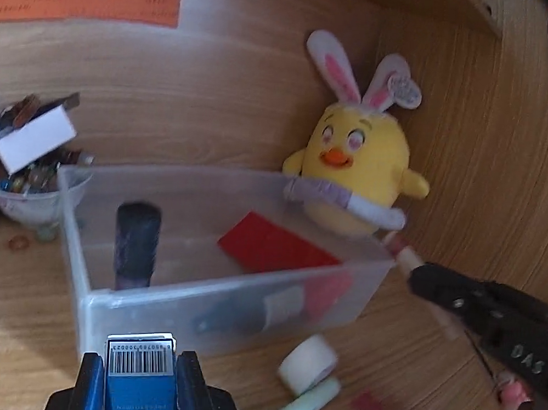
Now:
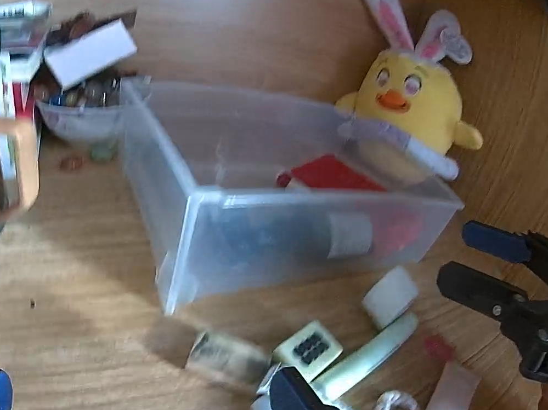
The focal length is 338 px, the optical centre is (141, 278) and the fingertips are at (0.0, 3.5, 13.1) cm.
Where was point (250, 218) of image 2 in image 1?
[143, 312]
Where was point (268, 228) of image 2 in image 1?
[164, 317]
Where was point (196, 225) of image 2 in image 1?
[92, 322]
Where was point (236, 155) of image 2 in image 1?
[178, 227]
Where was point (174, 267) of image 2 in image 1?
[81, 353]
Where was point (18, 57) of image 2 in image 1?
out of view
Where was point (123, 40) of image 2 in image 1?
[64, 126]
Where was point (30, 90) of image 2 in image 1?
out of view
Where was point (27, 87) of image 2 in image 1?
out of view
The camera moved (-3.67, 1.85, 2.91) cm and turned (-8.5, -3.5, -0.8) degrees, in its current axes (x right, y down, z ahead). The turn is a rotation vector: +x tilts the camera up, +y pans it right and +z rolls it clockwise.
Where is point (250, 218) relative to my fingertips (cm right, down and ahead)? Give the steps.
Same point in image 1: (143, 312)
Lens distortion: small
With the camera's turn undone = (143, 312) rotated by (8.5, 3.5, 0.8) degrees = (164, 262)
Disparity in x = 164 − 250 = -86 px
Pixels from centre = 164 − 141 = 23 px
Depth = (focal length × move right − pixels from centre × move ahead) ÷ disparity = (338 × (-3.67) − 23 × 2.91) ÷ (-86) = (-1240.46 − 66.93) ÷ (-86) = -1307.39 ÷ (-86) = 15.2 cm
Right of the camera ≈ 5.1 cm
Down from the camera ≈ -2.8 cm
Offset = (right, down, depth) − fingertips = (5.1, -2.8, 15.2) − (0.0, 3.5, 13.1) = (5.1, -6.3, 2.1) cm
Would closing now pinch that exact spot? no
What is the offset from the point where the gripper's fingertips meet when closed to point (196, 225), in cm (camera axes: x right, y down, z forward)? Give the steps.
Same point in image 1: (92, 322)
Lens distortion: small
With the camera's turn undone = (92, 322) rotated by (8.5, 3.5, 0.8) degrees = (113, 271)
Disparity in x = 113 − 196 = -83 px
Pixels from centre = 113 − 141 = -28 px
Depth = (focal length × move right − pixels from centre × move ahead) ÷ disparity = (338 × (-3.67) − (-28) × 2.91) ÷ (-83) = (-1240.46 − (-81.48)) ÷ (-83) = -1158.98 ÷ (-83) = 14.0 cm
Right of the camera = (x − centre x) × depth ÷ focal length = (196 − 141) × 14.0 ÷ 338 = 2.3 cm
Down from the camera = (y − centre y) × depth ÷ focal length = (225 − 278) × 14.0 ÷ 338 = -2.2 cm
Offset = (right, down, depth) − fingertips = (2.3, -2.2, 14.0) − (0.0, 3.5, 13.1) = (2.3, -5.7, 0.9) cm
Would closing now pinch that exact spot? no
